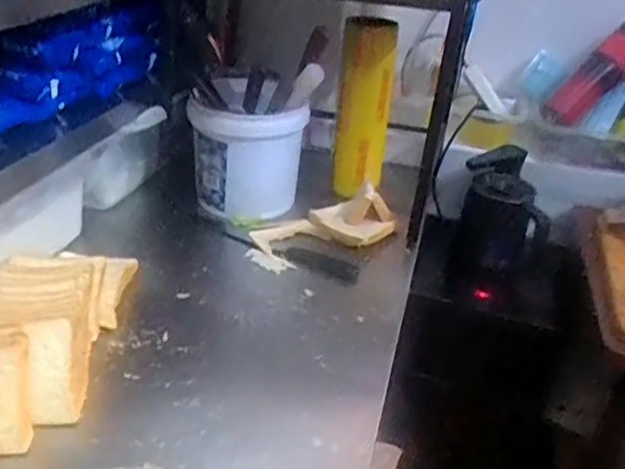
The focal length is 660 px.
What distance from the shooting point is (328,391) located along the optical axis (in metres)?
0.76

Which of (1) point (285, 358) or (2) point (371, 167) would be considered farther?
(2) point (371, 167)

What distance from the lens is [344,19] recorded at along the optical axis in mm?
1066

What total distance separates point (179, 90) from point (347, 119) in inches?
10.93

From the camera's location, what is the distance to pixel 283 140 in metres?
1.06

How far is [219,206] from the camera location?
1.10 m

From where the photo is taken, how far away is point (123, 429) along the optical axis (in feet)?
2.27

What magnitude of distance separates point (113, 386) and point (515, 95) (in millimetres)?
925

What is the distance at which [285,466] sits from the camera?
664 millimetres

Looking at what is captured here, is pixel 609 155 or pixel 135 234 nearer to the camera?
pixel 135 234

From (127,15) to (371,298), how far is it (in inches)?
22.96

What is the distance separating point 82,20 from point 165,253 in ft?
1.27

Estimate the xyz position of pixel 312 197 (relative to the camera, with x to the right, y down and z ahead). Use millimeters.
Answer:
(-1, -79, 1422)

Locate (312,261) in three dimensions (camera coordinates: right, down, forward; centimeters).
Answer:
(0.1, 4.2, 100.8)

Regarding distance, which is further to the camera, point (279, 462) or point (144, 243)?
point (144, 243)

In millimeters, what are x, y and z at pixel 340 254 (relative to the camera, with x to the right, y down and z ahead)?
(44, 31, 1023)

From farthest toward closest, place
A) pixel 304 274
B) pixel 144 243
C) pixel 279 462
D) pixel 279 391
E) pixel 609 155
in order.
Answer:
pixel 609 155 → pixel 144 243 → pixel 304 274 → pixel 279 391 → pixel 279 462

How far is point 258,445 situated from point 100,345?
253mm

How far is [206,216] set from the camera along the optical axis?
1.14m

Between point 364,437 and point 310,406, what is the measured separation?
7.9cm

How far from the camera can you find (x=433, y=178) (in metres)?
1.23

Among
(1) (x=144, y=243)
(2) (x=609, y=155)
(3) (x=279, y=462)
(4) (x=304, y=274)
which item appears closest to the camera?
(3) (x=279, y=462)

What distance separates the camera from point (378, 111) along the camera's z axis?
1.09 m
